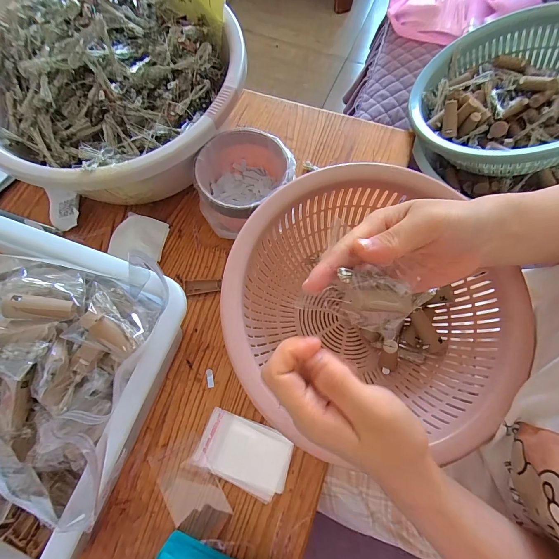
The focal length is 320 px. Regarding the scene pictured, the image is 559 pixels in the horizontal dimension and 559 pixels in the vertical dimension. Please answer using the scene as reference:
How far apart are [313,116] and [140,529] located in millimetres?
589

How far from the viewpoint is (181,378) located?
1.258ft

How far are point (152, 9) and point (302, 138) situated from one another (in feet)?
0.809

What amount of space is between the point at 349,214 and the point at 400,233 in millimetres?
203

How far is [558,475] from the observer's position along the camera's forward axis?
200mm

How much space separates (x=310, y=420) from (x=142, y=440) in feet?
0.919

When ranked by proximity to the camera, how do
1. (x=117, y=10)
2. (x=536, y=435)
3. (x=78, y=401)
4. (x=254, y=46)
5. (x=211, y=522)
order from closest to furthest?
(x=536, y=435), (x=78, y=401), (x=211, y=522), (x=117, y=10), (x=254, y=46)

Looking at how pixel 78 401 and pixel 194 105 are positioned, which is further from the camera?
pixel 194 105

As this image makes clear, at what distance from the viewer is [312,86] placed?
1271 mm

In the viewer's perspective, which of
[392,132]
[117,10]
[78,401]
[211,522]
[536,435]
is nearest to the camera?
[536,435]

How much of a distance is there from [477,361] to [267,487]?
260 mm

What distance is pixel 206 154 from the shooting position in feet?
1.308

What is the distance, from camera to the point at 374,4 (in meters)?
1.366

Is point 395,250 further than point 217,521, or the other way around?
point 217,521

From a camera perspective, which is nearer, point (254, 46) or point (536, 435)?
point (536, 435)

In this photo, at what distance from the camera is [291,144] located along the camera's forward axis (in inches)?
19.29

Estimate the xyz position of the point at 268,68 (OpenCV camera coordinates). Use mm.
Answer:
(-46, -865, 1293)

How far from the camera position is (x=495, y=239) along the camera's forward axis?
214 mm

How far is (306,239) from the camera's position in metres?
0.393

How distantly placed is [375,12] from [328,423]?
1756 mm

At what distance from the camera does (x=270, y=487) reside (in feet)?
1.134

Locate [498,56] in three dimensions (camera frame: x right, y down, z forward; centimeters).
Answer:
(35.4, -36.0, 50.9)

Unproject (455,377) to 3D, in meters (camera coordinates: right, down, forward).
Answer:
(0.186, 0.103, 0.333)
